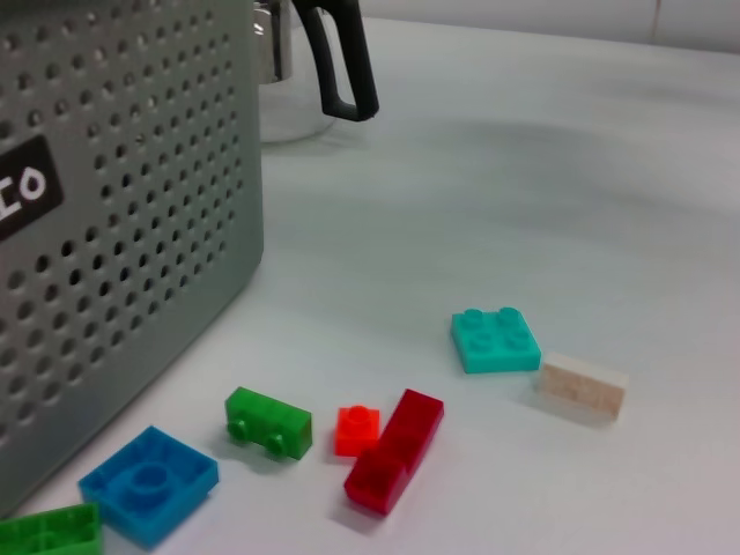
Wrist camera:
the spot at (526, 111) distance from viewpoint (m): 0.574
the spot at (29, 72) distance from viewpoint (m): 0.191
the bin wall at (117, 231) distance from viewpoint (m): 0.237
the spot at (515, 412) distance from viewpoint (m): 0.277
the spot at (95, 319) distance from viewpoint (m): 0.236
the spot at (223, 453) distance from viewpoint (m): 0.257
